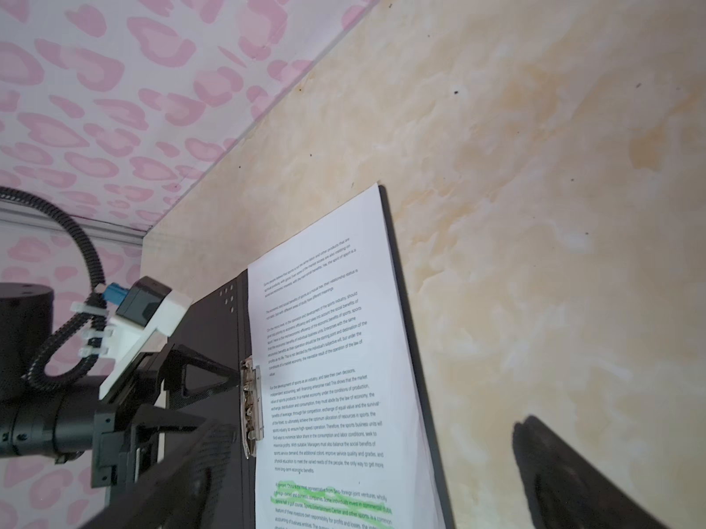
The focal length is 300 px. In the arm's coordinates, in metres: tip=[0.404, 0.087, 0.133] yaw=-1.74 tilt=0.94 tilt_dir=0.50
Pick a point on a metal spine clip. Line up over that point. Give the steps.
Metal spine clip: at (250, 373)
Where the gripper would land: (491, 384)
Offset right in the picture: about -0.274 m
Offset up in the picture: about -0.011 m (measured parallel to the ground, though from here the point appears above the landing spot)
Picture right, in the arm's axes = (cos(yaw), sin(yaw)) = (cos(-1.74), sin(-1.74)) = (-0.168, -0.986)
Picture up, in the arm's axes = (-sin(yaw), cos(yaw)) = (0.986, -0.168)
Move = offset right * picture right + offset up * picture up = -0.274 * (-0.168, -0.986) + (-0.011) * (0.986, -0.168) = (0.035, 0.272) m
New position = tip + move = (0.404, 0.087) + (0.035, 0.272) = (0.439, 0.359) m
Distance to move = sqrt(0.035^2 + 0.272^2) = 0.274 m
Lined up to begin with (within 0.02 m)? 0.274 >= 0.02, so no
